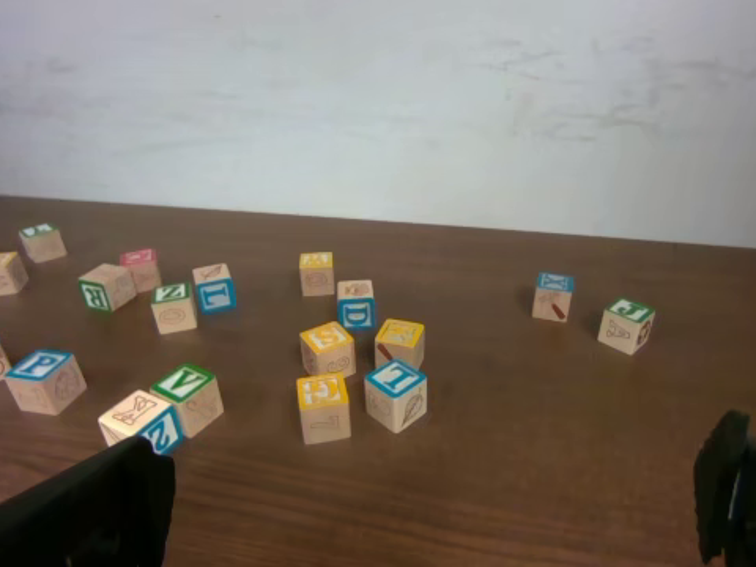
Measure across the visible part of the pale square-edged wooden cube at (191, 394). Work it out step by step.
Physical size ≈ 4.1 cm
Endpoints: (174, 372), (212, 420)
Apparent size = √((212 − 174)² + (420 − 372)²) = 61 px
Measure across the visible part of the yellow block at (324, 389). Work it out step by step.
Physical size ≈ 3.0 cm
Endpoints: (298, 394), (345, 387)
Apparent size = √((345 − 298)² + (394 − 387)²) = 48 px
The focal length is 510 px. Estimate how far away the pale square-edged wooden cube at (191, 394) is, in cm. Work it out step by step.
Depth = focal length × physical size / apparent size = 510 × 4.1 / 61 = 34.3 cm
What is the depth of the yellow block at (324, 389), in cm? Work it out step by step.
Depth = focal length × physical size / apparent size = 510 × 3.0 / 48 = 31.9 cm
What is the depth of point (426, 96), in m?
0.56
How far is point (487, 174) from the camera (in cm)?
59.4
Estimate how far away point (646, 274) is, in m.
0.52
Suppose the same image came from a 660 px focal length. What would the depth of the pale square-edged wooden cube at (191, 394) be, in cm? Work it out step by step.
Depth = focal length × physical size / apparent size = 660 × 4.1 / 61 = 44.4 cm
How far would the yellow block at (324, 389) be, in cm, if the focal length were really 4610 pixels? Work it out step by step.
Depth = focal length × physical size / apparent size = 4610 × 3.0 / 48 = 288.1 cm
